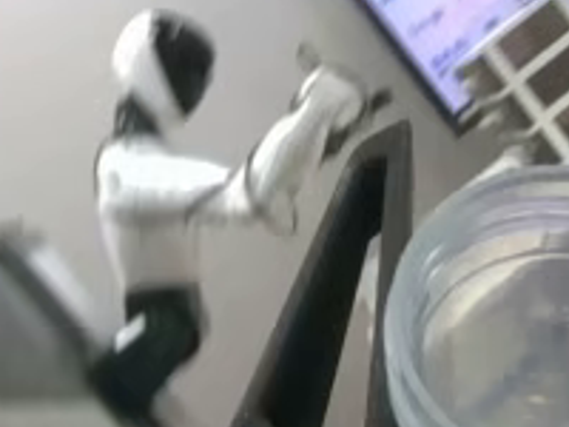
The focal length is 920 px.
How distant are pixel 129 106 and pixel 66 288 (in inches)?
14.85

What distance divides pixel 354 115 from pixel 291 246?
150.3cm

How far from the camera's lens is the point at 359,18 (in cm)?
287.5

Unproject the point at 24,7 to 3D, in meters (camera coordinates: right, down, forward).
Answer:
(-0.758, -0.616, 2.893)

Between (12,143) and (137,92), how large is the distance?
120.0 centimetres

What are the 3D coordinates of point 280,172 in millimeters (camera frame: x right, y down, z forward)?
(-1, -65, 1453)

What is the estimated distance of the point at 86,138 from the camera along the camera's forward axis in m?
2.92

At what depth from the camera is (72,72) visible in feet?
9.52

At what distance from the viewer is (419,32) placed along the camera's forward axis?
262.4cm

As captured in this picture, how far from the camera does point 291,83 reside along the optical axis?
9.502 ft

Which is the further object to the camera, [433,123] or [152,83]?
[433,123]

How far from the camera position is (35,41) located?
2897mm

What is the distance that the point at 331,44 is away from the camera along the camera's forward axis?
9.455 ft

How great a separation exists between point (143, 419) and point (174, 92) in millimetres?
621

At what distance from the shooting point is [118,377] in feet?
5.83

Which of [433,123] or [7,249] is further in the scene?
[433,123]

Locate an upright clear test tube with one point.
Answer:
[564, 399]
